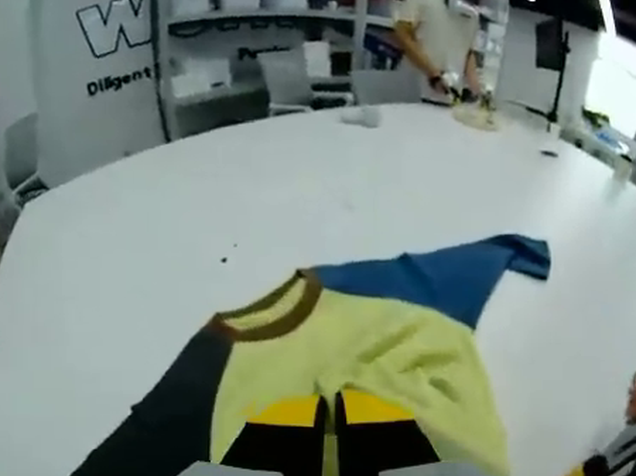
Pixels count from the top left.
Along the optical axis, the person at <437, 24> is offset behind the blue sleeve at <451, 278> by 75.5cm.
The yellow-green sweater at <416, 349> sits 28.3cm from the camera.
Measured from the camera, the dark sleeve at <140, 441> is 19.0cm away.
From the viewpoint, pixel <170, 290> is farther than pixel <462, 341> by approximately 6.0cm.
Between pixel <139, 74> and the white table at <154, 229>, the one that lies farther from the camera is pixel <139, 74>.
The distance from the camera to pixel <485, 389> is 24.0cm.
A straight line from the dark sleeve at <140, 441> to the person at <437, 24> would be 172.3cm long.
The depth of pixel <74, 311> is 30.2cm.
